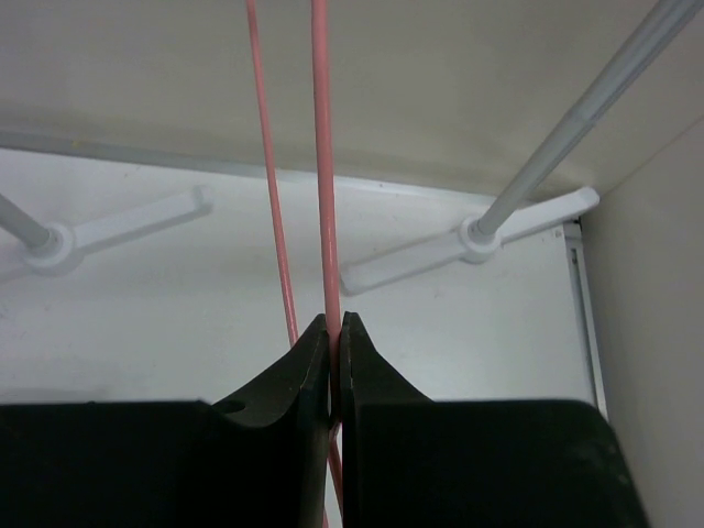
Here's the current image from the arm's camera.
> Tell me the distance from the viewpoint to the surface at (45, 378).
44.5 cm
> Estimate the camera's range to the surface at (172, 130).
53.5 cm
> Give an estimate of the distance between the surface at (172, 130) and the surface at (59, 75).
12.3 cm
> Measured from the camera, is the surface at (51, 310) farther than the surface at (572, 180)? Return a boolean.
False
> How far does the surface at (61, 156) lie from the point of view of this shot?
54.4 cm
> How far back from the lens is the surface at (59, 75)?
46.5 cm
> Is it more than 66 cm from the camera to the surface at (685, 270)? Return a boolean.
False
